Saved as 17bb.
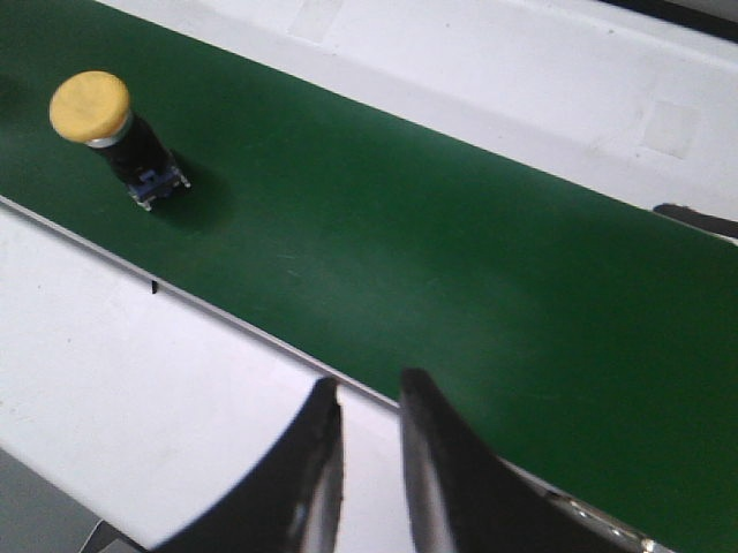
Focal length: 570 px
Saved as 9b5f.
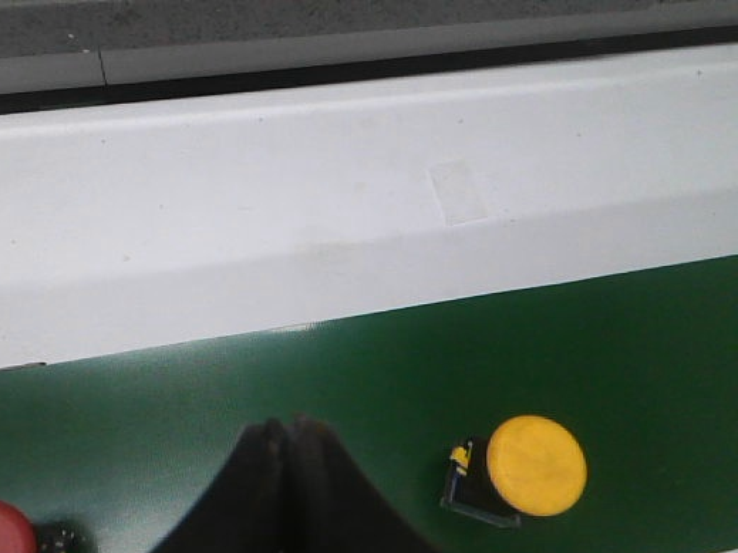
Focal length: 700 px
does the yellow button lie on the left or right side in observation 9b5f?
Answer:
Right.
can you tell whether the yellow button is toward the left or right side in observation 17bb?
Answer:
Left.
